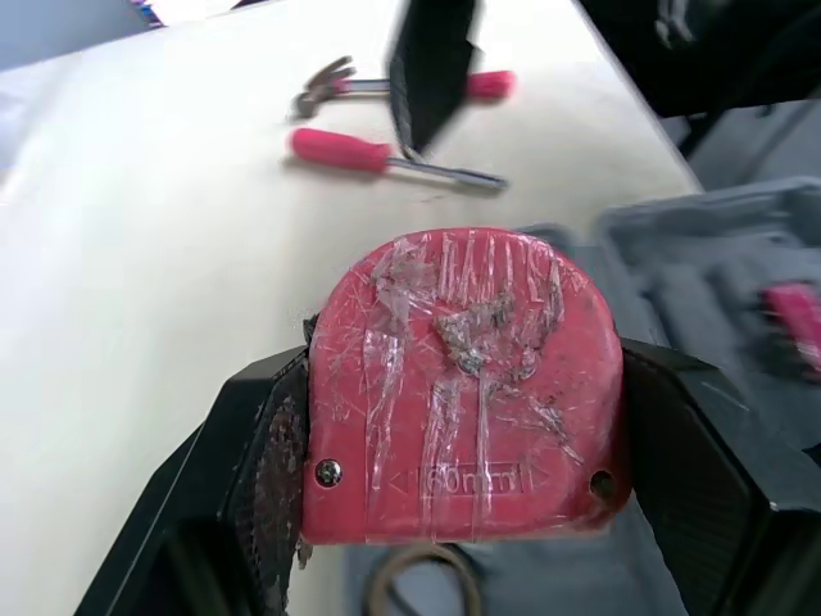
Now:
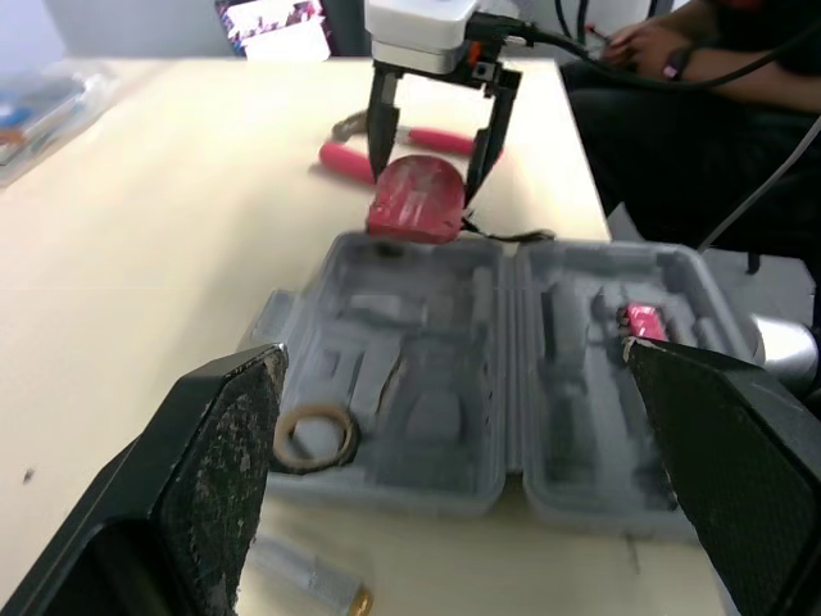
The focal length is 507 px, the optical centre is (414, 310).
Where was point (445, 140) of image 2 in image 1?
hidden
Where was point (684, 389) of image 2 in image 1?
on the gripper
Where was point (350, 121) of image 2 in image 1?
[312, 89]
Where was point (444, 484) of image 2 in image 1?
out of view
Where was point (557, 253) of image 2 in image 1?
[643, 225]
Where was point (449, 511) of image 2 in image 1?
out of view
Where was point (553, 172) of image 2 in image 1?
[586, 95]
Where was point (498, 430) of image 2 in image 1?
hidden
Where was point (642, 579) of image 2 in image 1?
out of view
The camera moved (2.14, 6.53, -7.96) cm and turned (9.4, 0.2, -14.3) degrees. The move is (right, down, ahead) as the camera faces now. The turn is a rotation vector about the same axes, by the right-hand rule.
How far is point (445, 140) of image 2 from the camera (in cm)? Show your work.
Same point in image 1: hidden, so can't triangulate
Estimated depth ≈ 48.3 cm
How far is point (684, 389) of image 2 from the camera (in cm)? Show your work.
Same point in image 1: it moves with the camera, so can't triangulate
Estimated depth ≈ 8.2 cm
